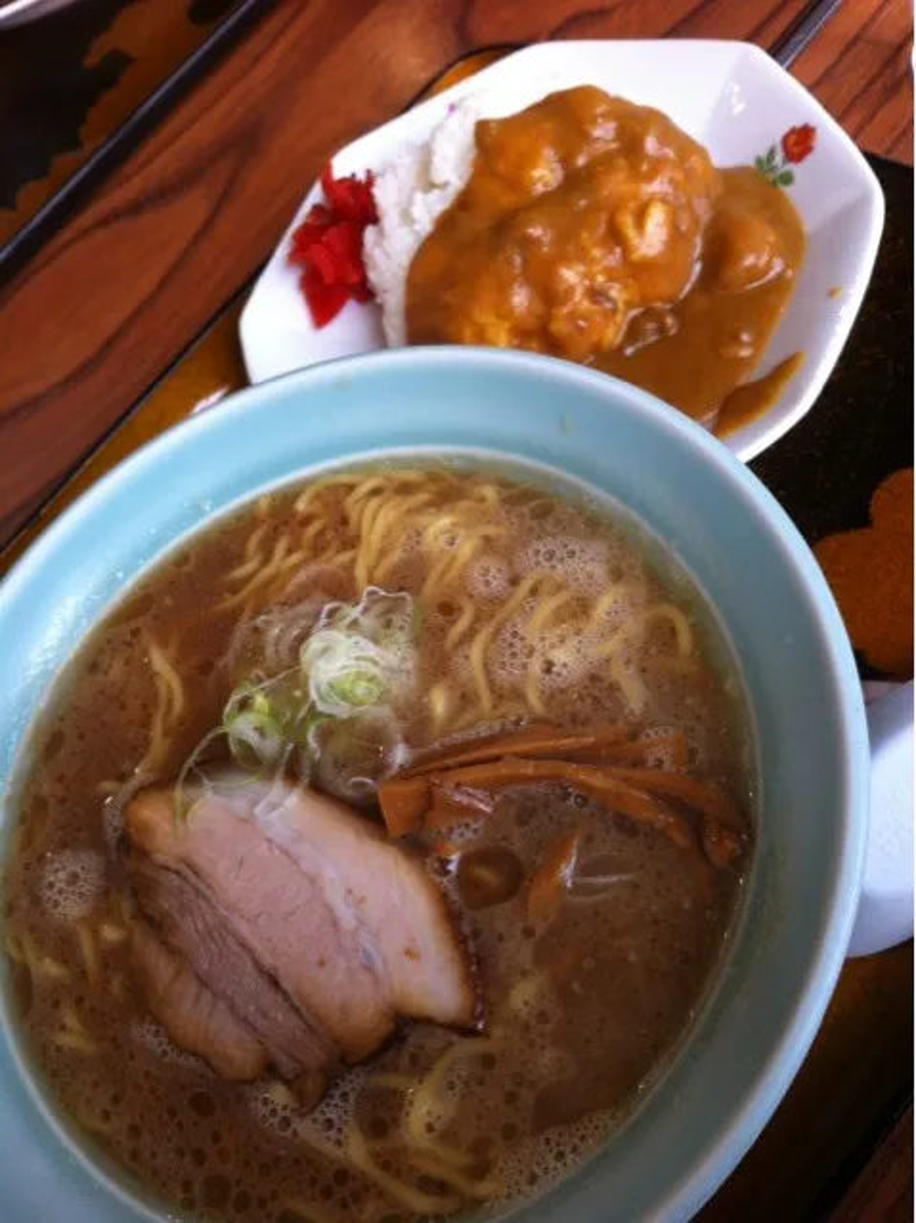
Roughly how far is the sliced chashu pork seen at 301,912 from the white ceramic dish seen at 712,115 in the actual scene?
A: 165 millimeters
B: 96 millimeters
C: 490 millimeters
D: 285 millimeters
D
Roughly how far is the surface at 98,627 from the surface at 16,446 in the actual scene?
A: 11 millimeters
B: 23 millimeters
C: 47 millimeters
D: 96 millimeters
D
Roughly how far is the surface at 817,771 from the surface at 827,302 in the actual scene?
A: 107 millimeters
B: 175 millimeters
B
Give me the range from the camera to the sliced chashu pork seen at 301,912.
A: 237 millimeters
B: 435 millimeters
B
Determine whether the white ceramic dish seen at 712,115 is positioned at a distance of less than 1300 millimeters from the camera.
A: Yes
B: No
A
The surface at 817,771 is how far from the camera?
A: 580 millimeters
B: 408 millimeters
B
